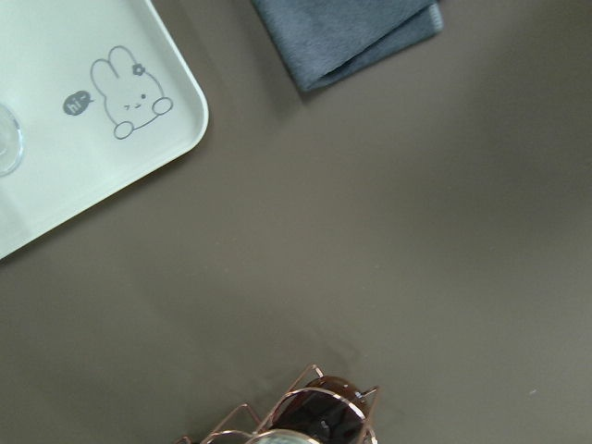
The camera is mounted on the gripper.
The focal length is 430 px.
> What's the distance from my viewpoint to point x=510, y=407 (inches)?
15.0 in.
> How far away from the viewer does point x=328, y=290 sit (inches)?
14.7 in.
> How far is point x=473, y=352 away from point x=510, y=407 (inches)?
2.5 in.
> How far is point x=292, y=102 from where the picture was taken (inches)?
13.2 in.
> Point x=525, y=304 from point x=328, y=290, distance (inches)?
6.4 in.
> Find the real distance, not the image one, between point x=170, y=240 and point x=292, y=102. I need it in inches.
6.4 in.
